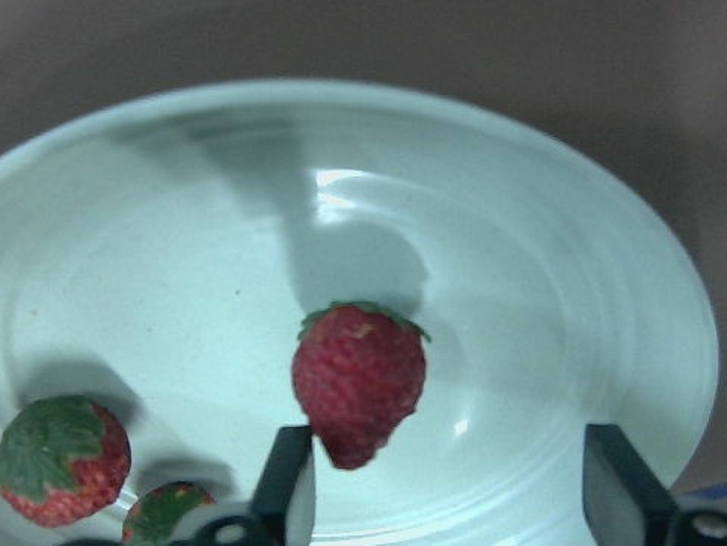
The spot at pixel (231, 73) is at a depth of 14 centimetres.
Between the spot at pixel (510, 21) and the spot at pixel (706, 383), the one that comes first in depth is the spot at pixel (510, 21).
The spot at pixel (506, 26) lies at roughly 13 centimetres from the camera.
The camera's distance to the spot at pixel (314, 17) comes out to 13 centimetres.
Seen from the camera, the spot at pixel (625, 441) lies at a depth of 14 centimetres.
In the real scene, the spot at pixel (625, 441) and the spot at pixel (314, 17) are separated by 10 centimetres, point to point.
From the viewpoint of this photo, the spot at pixel (59, 101) is 14 centimetres away.
